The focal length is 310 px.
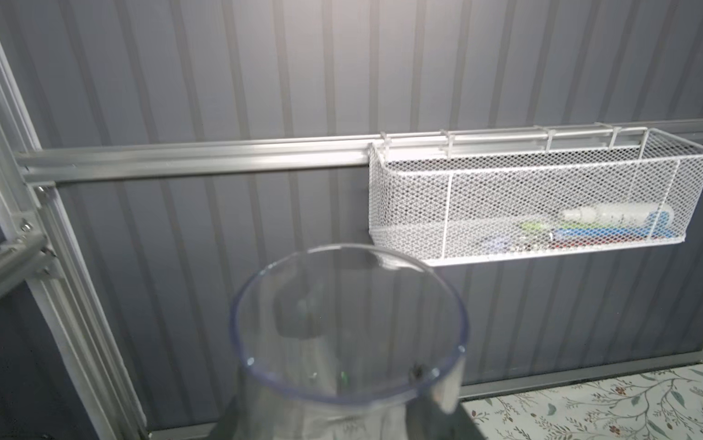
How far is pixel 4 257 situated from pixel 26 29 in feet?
0.78

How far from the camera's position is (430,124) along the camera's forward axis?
1.393 feet

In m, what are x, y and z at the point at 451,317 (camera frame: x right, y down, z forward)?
(0.023, 0.021, 0.073)

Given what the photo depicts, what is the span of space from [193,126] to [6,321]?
0.30 metres

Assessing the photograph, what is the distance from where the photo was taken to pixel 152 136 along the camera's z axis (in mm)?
379

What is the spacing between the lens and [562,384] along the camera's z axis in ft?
2.08

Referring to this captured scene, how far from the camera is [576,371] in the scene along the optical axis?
26.04 inches

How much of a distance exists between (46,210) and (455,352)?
0.52m

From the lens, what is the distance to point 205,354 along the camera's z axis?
1.729 feet

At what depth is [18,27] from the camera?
31.6 cm

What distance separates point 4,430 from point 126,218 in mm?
251

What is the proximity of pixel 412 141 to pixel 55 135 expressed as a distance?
1.457 feet

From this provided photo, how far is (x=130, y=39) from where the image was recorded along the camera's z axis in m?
0.34

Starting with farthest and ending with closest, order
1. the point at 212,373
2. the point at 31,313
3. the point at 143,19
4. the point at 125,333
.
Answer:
the point at 212,373 > the point at 125,333 > the point at 31,313 > the point at 143,19

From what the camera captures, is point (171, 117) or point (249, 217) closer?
point (171, 117)

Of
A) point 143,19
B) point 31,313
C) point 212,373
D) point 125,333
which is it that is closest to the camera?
point 143,19

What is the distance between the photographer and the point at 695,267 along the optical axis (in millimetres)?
612

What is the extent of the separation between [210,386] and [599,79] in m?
0.77

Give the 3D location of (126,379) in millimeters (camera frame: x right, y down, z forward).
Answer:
(-379, 249, 516)

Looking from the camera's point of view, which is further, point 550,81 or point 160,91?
point 550,81

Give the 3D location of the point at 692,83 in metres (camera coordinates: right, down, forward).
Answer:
(0.496, -0.187, 0.456)

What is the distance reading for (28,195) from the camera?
360 mm
